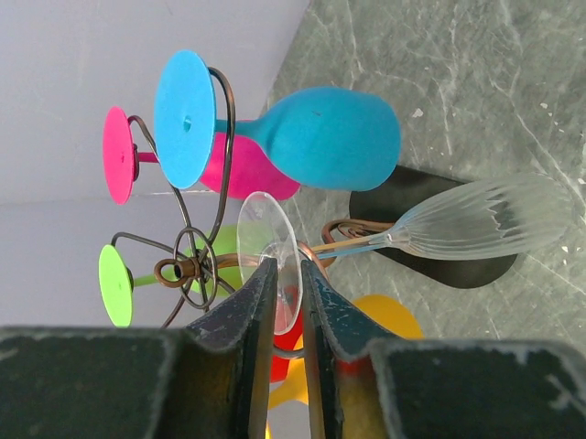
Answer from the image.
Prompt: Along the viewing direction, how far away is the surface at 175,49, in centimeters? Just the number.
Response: 50.5

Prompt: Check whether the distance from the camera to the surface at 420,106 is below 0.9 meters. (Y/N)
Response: Y.

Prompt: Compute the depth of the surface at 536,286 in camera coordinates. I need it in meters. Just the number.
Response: 0.372

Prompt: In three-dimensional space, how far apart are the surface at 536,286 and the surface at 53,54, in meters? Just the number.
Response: 0.609

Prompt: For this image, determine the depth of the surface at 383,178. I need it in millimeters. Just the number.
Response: 287

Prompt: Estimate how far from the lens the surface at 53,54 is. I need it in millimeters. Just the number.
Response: 426

